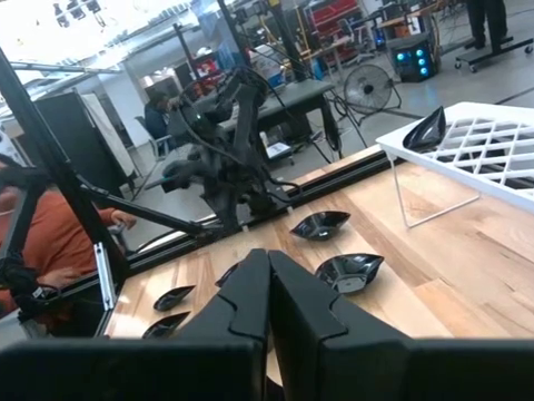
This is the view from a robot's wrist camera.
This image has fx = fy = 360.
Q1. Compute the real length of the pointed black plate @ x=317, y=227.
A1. About 0.110 metres

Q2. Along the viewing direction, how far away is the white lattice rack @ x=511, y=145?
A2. About 0.379 metres

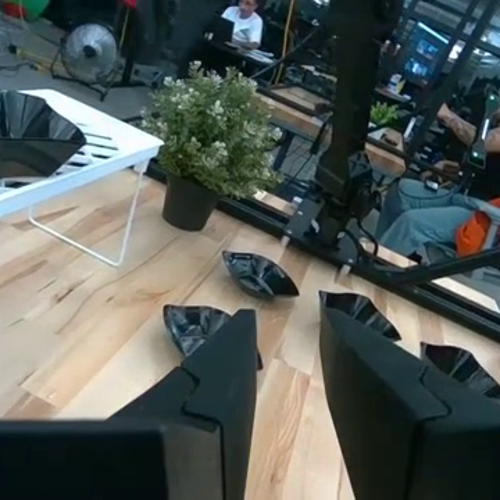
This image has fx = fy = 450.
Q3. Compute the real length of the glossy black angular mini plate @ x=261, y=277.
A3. About 0.104 metres

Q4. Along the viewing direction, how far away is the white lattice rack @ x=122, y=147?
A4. About 0.423 metres

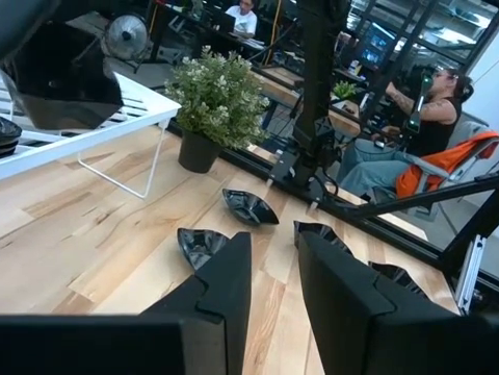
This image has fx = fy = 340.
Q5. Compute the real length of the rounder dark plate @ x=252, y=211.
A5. About 0.104 metres

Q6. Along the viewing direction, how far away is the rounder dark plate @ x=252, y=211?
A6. About 0.567 metres

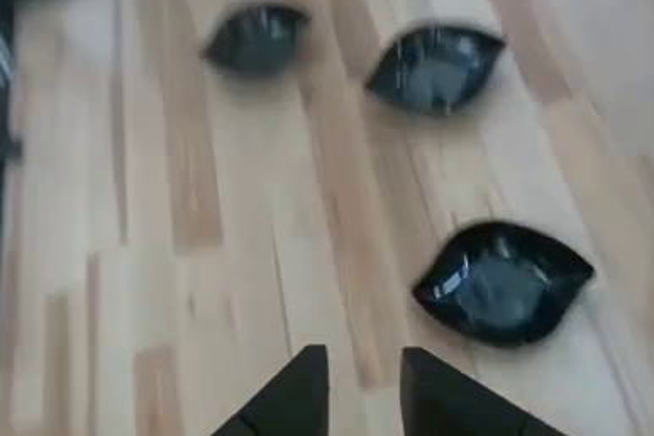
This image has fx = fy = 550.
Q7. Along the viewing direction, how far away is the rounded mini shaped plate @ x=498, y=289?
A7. About 0.352 metres

